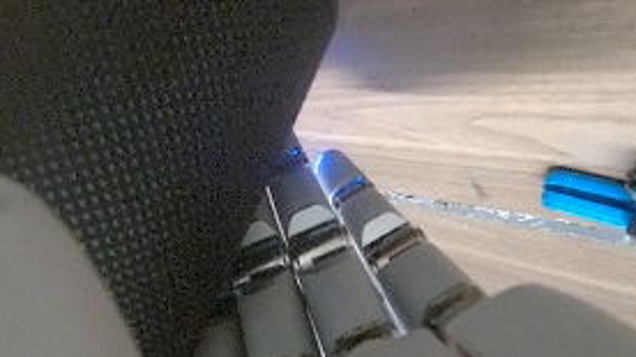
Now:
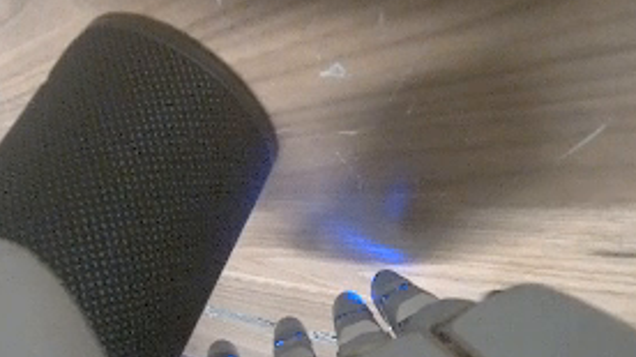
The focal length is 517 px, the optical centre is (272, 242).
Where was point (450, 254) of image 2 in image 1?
[634, 87]
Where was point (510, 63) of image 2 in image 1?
out of view
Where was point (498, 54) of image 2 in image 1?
out of view
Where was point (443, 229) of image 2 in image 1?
out of view
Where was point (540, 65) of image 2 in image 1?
out of view
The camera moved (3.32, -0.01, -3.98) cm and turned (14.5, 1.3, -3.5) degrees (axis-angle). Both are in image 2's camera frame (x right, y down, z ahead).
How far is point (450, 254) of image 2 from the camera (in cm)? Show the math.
Match in image 1: (634, 87)
Lens distortion: small, but non-square pixels can throw off triangulation
Estimated depth ≈ 19.2 cm
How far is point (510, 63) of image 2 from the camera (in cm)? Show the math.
Match in image 1: out of view, so can't triangulate
Estimated depth ≈ 11.3 cm
